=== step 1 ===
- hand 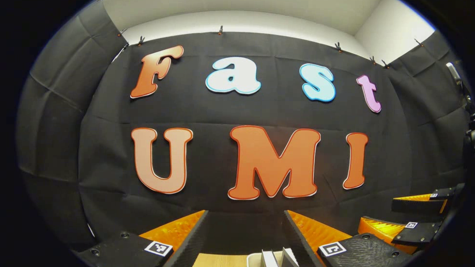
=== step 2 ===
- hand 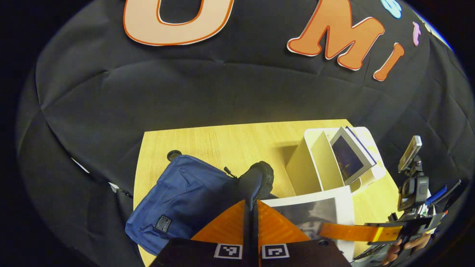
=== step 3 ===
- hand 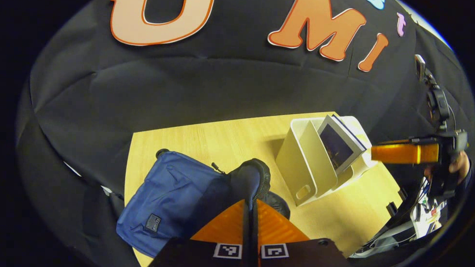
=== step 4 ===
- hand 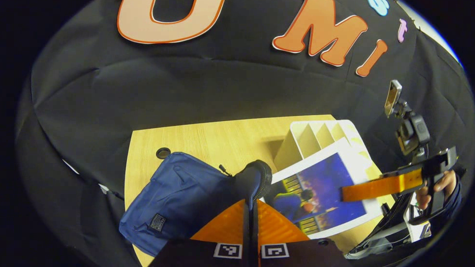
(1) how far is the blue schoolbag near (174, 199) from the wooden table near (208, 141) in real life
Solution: About 319 mm.
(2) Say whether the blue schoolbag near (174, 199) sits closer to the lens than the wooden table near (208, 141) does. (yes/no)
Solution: Yes.
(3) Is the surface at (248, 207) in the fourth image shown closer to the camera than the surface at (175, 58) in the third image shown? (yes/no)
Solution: Yes.
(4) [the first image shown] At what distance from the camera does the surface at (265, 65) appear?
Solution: About 643 mm.
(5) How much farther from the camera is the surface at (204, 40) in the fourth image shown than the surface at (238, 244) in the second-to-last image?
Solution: 286 mm.
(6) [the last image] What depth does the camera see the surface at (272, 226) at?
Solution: About 87 mm.
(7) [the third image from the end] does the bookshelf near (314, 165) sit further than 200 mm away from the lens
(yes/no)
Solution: Yes.
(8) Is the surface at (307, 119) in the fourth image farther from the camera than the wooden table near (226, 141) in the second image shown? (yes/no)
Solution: Yes.
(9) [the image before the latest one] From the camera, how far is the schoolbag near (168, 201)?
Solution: About 326 mm.
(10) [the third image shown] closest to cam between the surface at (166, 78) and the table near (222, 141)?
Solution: The surface at (166, 78).
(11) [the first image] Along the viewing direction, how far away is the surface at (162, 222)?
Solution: About 575 mm.
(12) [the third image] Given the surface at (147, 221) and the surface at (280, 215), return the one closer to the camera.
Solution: The surface at (280, 215).
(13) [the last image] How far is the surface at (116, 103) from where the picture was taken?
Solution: About 431 mm.
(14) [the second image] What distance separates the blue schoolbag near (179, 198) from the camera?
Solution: About 349 mm.
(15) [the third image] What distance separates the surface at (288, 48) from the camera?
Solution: About 420 mm.
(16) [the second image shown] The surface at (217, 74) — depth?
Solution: About 449 mm.
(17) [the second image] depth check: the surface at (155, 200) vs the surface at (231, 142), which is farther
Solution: The surface at (231, 142).
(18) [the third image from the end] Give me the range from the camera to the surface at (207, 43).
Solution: About 342 mm.
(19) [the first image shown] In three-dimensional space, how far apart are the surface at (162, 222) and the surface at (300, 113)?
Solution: About 870 mm.
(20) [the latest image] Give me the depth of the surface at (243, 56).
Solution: About 429 mm.
